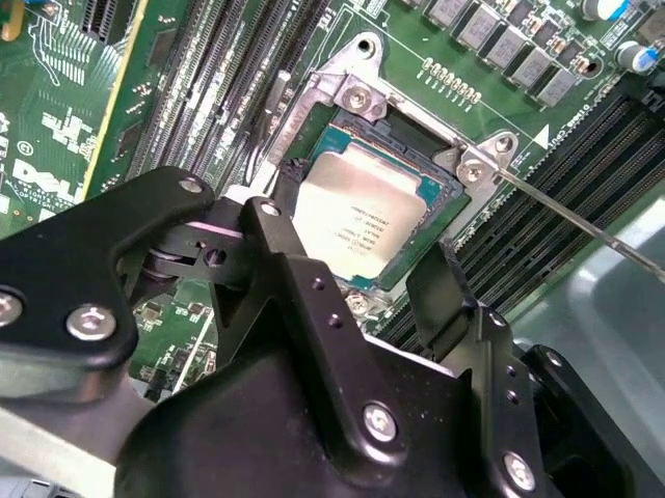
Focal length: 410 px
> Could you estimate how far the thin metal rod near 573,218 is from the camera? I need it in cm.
~10.8 cm
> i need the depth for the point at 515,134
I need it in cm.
~13.5 cm
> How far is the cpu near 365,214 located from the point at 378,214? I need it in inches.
~0.2 in
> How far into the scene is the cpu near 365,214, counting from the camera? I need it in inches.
~5.7 in
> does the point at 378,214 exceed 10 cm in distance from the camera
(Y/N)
Y
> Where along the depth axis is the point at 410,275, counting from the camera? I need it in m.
~0.152 m
